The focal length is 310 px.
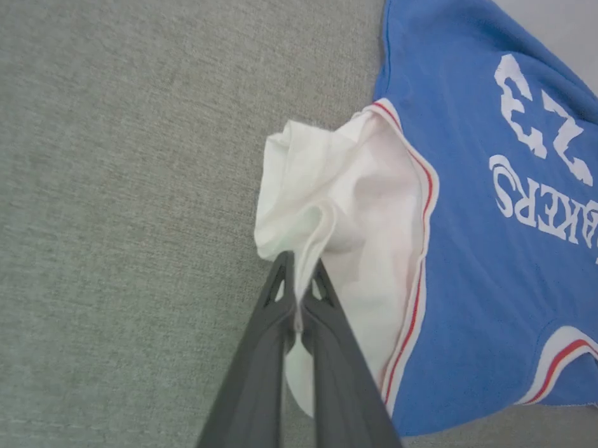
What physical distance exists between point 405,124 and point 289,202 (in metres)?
0.085

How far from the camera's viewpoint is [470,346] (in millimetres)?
161

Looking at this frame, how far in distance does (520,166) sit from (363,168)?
0.460ft

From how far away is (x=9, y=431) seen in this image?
10.2 cm

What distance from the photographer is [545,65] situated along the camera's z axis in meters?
0.228

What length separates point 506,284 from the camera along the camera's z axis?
0.587 feet

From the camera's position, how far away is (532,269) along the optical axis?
0.191 metres

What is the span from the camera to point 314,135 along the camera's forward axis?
4.99 inches

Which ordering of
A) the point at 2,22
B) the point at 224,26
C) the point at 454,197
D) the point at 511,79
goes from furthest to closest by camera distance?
the point at 511,79 → the point at 454,197 → the point at 224,26 → the point at 2,22

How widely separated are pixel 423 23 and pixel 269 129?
0.410 feet

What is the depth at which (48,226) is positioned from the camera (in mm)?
110

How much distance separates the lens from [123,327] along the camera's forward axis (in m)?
0.117

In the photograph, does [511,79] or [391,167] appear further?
[511,79]

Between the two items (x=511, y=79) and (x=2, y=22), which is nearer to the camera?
(x=2, y=22)

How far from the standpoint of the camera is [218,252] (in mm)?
130

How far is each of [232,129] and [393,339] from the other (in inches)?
4.56

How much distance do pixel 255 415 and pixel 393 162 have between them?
0.120 m

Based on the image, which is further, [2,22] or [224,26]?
[224,26]

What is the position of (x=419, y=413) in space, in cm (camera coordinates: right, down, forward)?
(5.8, 9.2, 15.1)

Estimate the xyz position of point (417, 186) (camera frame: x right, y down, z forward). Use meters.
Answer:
(0.057, -0.018, 0.151)

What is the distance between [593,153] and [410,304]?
0.255 metres

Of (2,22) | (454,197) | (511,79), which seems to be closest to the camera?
(2,22)

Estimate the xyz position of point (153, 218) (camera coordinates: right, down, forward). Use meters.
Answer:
(-0.056, -0.002, 0.122)
